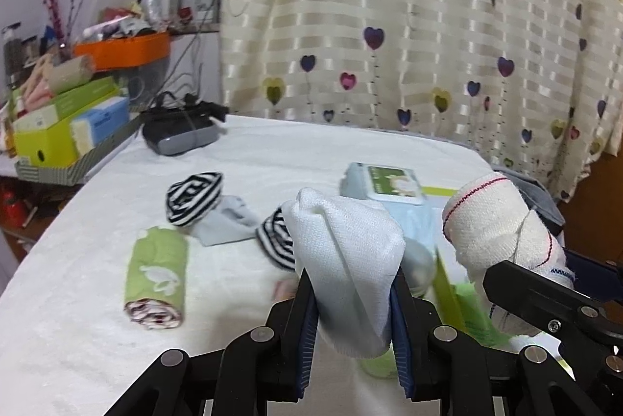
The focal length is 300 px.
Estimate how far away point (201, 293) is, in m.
0.259
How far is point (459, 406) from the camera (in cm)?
5.1
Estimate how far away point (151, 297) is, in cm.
20.3
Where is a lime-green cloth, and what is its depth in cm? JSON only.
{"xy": [158, 262], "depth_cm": 24.5}
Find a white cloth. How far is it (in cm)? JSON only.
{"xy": [349, 244], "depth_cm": 9.4}
